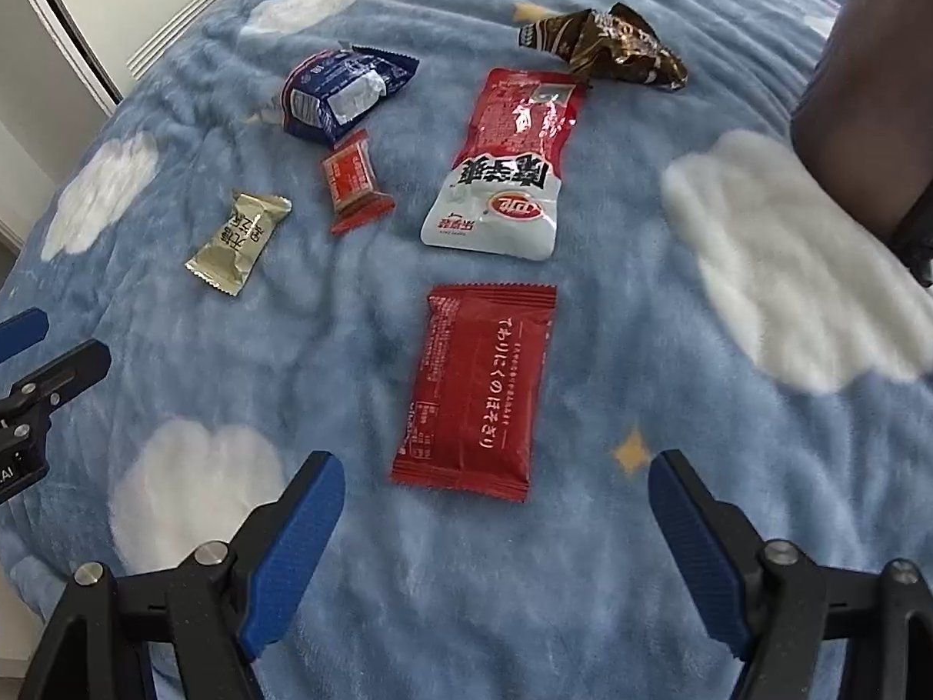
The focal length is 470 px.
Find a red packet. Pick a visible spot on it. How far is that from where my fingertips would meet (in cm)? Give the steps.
Where the fingertips would meet: at (499, 460), depth ≈ 12.9 cm
Red packet: at (481, 360), depth ≈ 19.0 cm
Ahead = object depth - fingertip depth = 19.0 - 12.9 = 6.1 cm
Right of the fingertips ≈ -0.7 cm
Down from the fingertips ≈ -2.4 cm
Total distance = √(ahead² + right² + down²) = √(6.1² + (-0.7)² + (-2.4)²) = 6.6 cm
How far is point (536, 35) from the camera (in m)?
0.252
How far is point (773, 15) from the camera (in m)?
0.292
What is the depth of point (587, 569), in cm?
15.8
